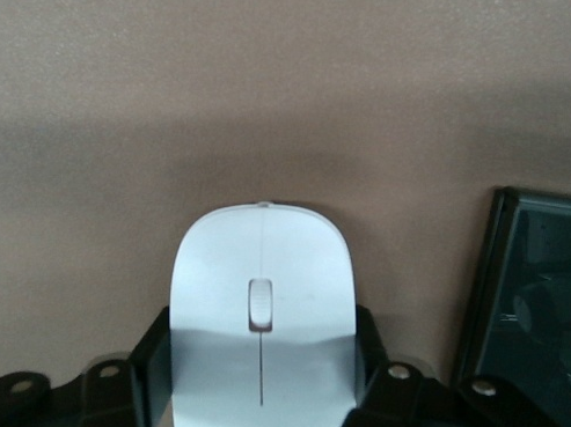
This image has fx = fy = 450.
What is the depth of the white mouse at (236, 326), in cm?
13.5
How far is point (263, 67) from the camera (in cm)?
13.7
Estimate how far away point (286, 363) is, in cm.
13.2
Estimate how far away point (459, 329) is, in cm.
15.0
